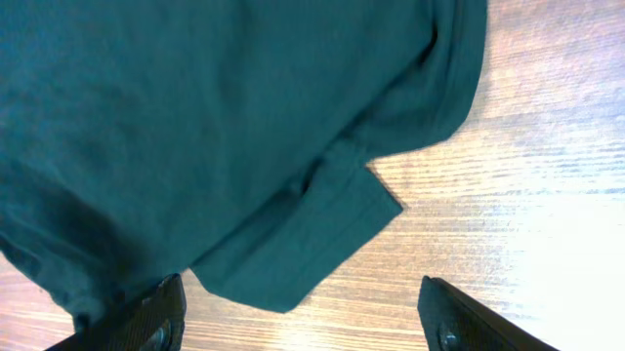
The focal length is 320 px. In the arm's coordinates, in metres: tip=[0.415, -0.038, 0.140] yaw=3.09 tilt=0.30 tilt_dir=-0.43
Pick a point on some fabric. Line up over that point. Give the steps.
Fabric: pixel (200, 113)
Spot straight below the gripper: (367, 162)
Gap right in the image ≈ -0.139 m
Gap up in the image ≈ 0.028 m
Image right, in the arm's axes = (cos(yaw), sin(yaw)) = (cos(3.09), sin(3.09)) = (-0.999, 0.052)
Image up, in the arm's axes = (-sin(yaw), cos(yaw)) = (-0.052, -0.999)
Move = gap right × image right + gap up × image up = -0.139 × (-0.999, 0.052) + 0.028 × (-0.052, -0.999) = (0.137, -0.035) m
New position = tip + move = (0.415, -0.038) + (0.137, -0.035) = (0.552, -0.073) m
Distance to move = √(0.137² + (-0.035)²) = 0.141 m
Lined up to begin with (within 0.02 m)? 0.141 ≥ 0.02, so no
